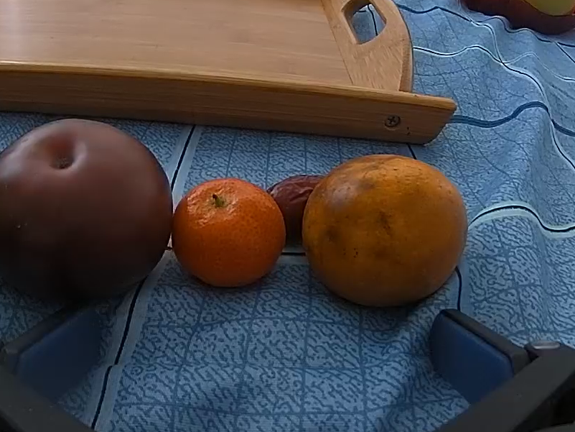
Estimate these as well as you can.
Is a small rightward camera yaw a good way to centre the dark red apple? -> no
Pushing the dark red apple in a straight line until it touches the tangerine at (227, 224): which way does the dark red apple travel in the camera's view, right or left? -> right
